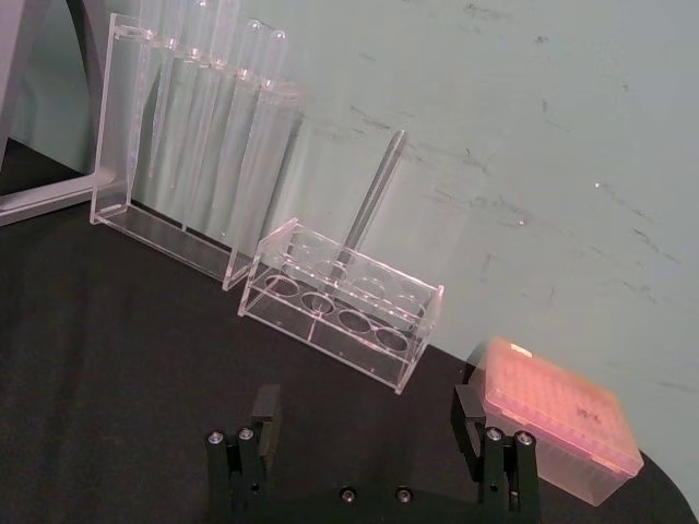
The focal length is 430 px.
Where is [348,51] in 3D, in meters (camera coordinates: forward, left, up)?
(0.360, -0.002, 0.177)

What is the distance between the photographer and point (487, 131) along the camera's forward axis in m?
0.352

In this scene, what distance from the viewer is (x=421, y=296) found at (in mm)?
414

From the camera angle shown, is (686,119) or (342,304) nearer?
(686,119)

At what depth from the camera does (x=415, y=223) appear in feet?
1.305

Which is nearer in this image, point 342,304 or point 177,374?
point 177,374

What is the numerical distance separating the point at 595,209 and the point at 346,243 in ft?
0.715

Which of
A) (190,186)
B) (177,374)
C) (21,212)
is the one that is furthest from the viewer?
(190,186)

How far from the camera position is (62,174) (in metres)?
0.474

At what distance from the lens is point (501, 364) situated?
1.180 ft

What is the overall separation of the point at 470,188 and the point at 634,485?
29.6cm

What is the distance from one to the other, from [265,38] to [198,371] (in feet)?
0.858

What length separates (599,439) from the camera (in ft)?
1.042

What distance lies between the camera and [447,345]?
43.2 cm

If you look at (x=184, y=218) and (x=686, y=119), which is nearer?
(x=686, y=119)

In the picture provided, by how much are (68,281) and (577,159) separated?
413 mm

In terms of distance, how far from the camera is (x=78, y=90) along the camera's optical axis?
453mm

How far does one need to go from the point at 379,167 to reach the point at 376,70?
0.081 metres

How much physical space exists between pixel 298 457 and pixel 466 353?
218 mm

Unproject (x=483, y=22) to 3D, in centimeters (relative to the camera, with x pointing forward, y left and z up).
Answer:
(32.5, -10.4, 18.3)

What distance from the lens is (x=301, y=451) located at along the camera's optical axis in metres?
0.279

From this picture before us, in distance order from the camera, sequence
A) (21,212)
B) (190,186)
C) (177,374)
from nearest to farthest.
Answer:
(177,374)
(21,212)
(190,186)

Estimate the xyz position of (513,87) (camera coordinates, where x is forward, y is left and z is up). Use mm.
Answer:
(335, -131, 137)
